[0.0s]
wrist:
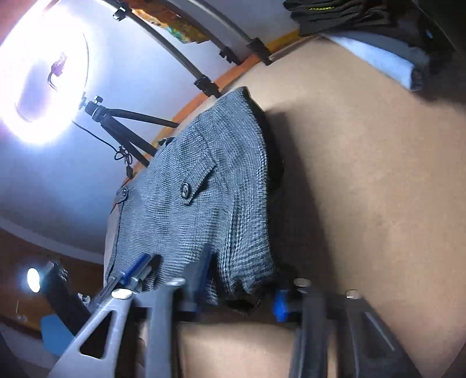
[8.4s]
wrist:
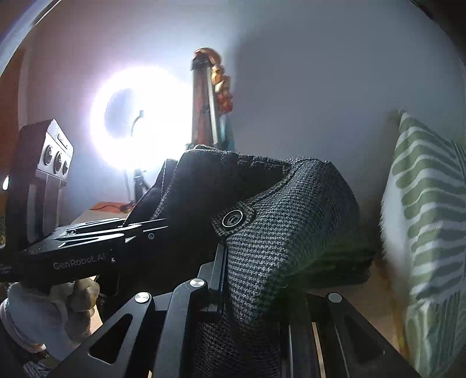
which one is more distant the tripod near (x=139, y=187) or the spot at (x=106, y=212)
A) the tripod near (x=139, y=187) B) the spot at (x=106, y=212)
B
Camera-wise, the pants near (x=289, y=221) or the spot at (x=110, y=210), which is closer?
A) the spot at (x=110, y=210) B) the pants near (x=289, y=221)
B
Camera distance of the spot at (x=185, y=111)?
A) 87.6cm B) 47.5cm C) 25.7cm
B
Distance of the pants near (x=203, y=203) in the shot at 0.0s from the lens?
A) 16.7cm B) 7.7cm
A
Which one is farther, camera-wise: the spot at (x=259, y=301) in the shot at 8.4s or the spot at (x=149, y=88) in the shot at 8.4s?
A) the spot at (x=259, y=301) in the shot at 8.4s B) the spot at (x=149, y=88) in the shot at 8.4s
B
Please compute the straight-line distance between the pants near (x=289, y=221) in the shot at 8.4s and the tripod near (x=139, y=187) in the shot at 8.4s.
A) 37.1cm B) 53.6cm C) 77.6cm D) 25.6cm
B
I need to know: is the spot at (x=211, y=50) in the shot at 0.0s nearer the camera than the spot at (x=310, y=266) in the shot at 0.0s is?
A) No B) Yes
A
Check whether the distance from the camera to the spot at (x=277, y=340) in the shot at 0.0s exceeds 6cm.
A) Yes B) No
A
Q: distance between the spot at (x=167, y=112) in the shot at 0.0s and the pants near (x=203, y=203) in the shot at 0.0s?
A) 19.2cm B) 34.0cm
B
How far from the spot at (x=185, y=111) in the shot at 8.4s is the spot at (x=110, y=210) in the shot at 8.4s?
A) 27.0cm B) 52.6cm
B
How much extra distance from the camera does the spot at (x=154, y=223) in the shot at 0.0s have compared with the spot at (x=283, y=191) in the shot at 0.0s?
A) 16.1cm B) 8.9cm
B
